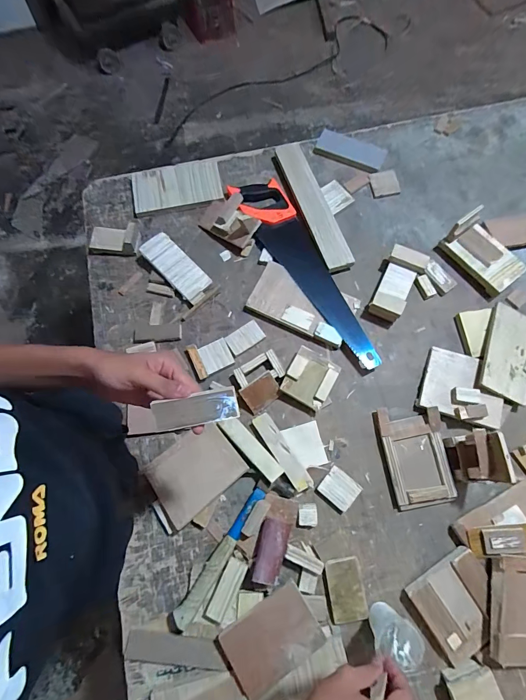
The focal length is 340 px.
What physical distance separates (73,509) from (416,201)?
2.952 ft

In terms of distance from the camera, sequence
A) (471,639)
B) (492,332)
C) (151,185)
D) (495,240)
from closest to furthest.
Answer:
(471,639) < (492,332) < (495,240) < (151,185)

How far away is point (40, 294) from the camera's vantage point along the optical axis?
1.818 metres

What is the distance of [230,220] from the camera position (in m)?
0.772

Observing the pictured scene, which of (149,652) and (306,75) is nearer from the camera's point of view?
(149,652)

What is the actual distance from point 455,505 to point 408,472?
0.342 feet

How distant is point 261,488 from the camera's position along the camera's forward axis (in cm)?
62.1

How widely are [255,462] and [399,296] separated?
45.4 centimetres

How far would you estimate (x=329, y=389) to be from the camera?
2.169 feet

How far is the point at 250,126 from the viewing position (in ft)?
6.921

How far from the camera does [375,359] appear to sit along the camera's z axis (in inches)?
27.40

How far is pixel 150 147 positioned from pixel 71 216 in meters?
0.621

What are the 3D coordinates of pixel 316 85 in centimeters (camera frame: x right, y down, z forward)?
(33.2, -162.9, 214.8)

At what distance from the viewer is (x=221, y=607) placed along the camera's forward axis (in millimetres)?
554

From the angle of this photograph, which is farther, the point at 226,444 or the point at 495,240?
the point at 495,240

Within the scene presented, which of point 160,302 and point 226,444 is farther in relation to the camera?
point 160,302

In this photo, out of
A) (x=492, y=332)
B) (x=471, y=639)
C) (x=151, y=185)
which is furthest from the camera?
(x=151, y=185)

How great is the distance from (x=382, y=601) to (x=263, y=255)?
71.9 centimetres

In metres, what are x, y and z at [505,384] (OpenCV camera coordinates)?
(0.472, 0.068, 0.651)

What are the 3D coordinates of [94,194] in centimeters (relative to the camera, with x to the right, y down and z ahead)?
(-43.0, -39.4, 89.2)

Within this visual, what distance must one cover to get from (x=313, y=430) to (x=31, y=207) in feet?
7.095

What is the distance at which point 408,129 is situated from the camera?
0.876 meters

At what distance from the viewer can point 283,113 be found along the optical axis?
212.4 cm
